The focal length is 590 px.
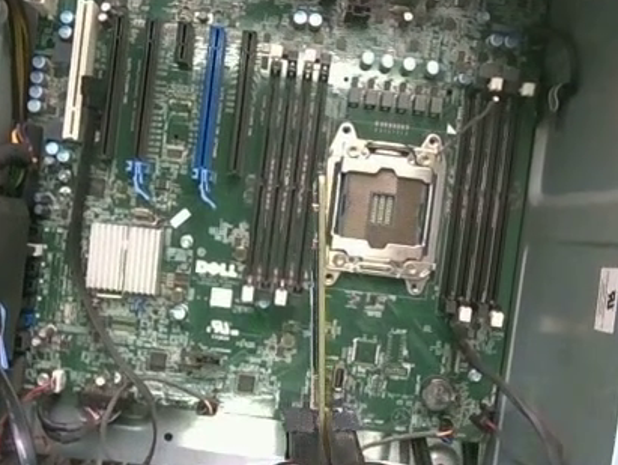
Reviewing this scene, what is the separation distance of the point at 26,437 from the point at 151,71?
22.3cm

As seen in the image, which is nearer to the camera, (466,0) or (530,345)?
(530,345)

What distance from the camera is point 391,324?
383 millimetres

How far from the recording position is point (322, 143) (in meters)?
0.378

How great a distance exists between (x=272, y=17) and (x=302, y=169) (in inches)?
3.87

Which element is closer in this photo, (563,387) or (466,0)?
(563,387)

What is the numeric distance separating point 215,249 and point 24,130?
0.438 ft

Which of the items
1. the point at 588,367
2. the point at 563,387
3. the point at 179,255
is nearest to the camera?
the point at 588,367

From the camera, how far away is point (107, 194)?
37.5 centimetres

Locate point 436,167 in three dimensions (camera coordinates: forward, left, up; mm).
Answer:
(379, -81, 41)

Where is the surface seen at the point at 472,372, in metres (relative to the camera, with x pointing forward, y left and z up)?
(0.382, -0.106, -0.090)

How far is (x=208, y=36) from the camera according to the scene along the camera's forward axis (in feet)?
1.231

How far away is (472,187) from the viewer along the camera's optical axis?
1.249 ft

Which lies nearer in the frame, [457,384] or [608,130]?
[608,130]

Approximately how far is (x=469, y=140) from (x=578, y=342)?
0.143 metres

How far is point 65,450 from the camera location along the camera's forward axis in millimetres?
371

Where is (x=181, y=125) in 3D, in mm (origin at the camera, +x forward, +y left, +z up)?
(376, 81, 68)

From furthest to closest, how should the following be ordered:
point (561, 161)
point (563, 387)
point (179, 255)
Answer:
1. point (179, 255)
2. point (561, 161)
3. point (563, 387)

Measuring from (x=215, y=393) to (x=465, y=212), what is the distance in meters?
0.198

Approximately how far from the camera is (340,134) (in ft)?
1.242

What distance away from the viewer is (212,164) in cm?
37.6

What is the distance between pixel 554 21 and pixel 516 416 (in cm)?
24.5

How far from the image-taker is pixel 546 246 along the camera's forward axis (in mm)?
350
